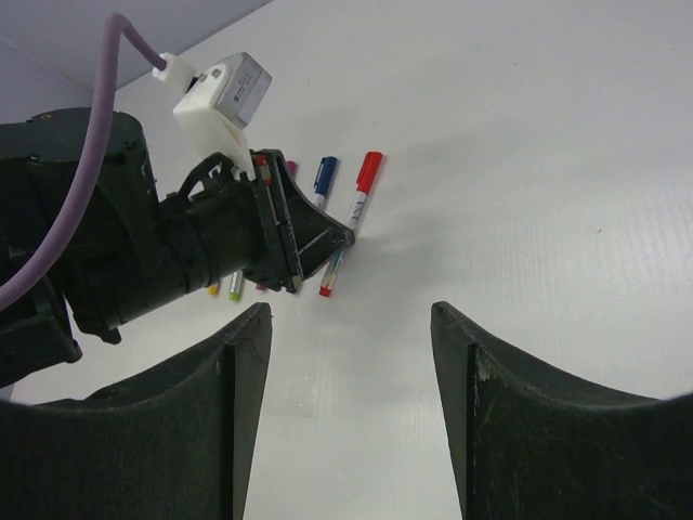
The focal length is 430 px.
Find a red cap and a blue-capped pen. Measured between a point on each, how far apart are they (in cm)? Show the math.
Red cap: pixel (374, 157), depth ≈ 39.2 cm
Blue-capped pen: pixel (328, 165), depth ≈ 41.9 cm
Difference across the image ≈ 4.4 cm
Depth difference = 41.9 - 39.2 = 2.7 cm
Straight-line distance = √(difference across the image² + depth difference²) = √(4.4² + 2.7²) = 5.2 cm
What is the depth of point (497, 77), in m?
0.356
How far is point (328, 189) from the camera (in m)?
0.421
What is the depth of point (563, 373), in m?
0.084
